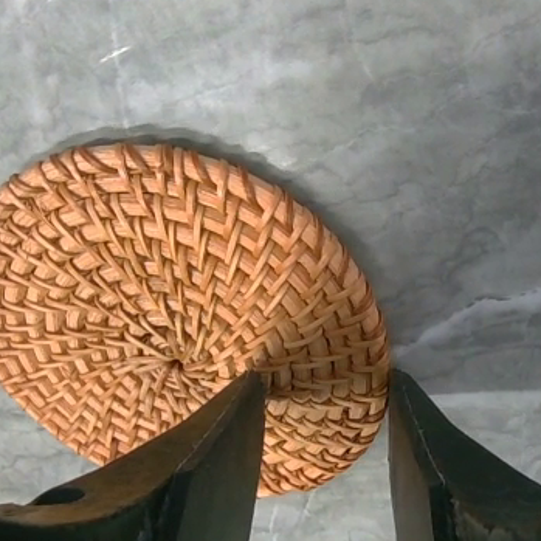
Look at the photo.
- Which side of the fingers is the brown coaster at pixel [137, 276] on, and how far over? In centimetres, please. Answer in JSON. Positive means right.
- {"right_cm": -4.1}
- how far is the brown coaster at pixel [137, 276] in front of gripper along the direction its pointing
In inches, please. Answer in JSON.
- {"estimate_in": 0.4}
